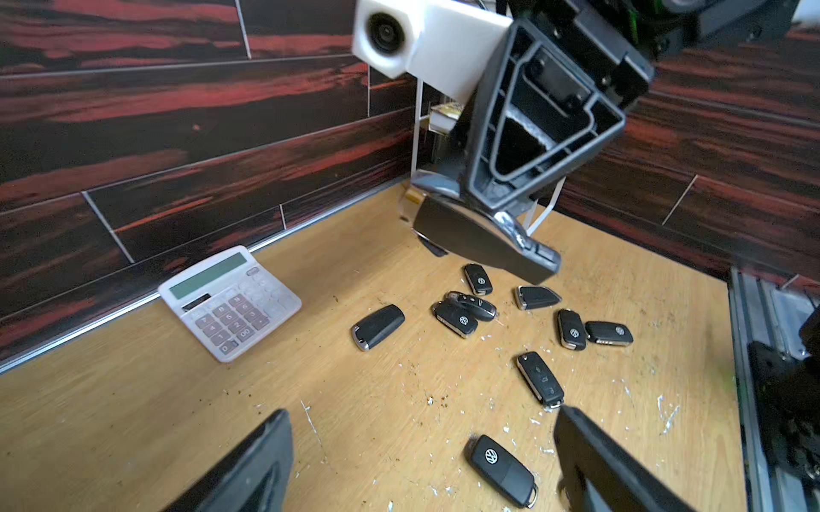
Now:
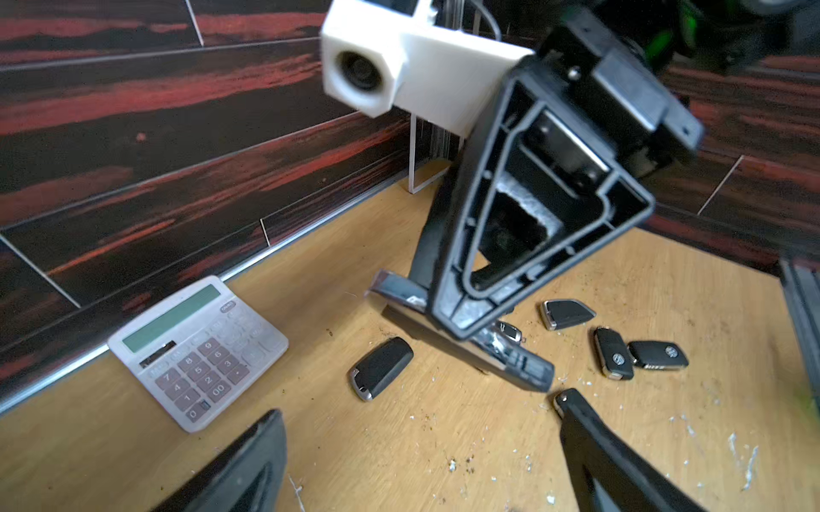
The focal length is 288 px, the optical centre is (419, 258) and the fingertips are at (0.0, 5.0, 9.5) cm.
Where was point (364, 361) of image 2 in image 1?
[363, 320]
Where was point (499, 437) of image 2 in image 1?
[469, 383]
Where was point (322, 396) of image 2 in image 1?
[328, 345]
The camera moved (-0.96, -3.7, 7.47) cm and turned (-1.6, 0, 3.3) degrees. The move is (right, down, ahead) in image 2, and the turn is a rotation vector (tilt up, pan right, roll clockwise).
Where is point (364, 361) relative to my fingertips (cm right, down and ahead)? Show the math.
Match in image 1: (363, 320)
Lens distortion: small
Without the rotation = (363, 320) rotated by (1.6, 0, -3.3) degrees = (367, 315)
Disparity in y = 315 - 361 = -46 px
Pixels from centre = 315 - 258 = 57 px
Depth = (focal length * move down - pixels from centre * move ahead) / disparity = (288 * (-3.7) - 57 * 7.47) / (-46) = (-1065.6 - 425.79) / (-46) = -1491.39 / (-46) = 32.4 cm
Right of the camera ~ -6.3 cm
Down from the camera ~ 10.8 cm
From the fingertips = (right, down, depth) - fingertips = (-6.3, 10.8, 32.4) - (0.0, 5.0, 9.5) = (-6.3, 5.8, 22.9) cm
Between the fingers? no
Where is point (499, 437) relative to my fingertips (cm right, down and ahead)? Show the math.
Match in image 1: (469, 383)
Lens distortion: small
Without the rotation = (469, 383) rotated by (1.6, 0, -3.3) degrees = (475, 371)
Disparity in y = 371 - 437 = -66 px
Pixels from centre = 371 - 258 = 113 px
Depth = (focal length * move down - pixels from centre * move ahead) / disparity = (288 * (-3.7) - 113 * 7.47) / (-66) = (-1065.6 - 844.11) / (-66) = -1909.71 / (-66) = 28.9 cm
Right of the camera ~ 7.9 cm
Down from the camera ~ 16.8 cm
From the fingertips = (right, down, depth) - fingertips = (7.9, 16.8, 28.9) - (0.0, 5.0, 9.5) = (7.9, 11.8, 19.4) cm
Between the fingers? no
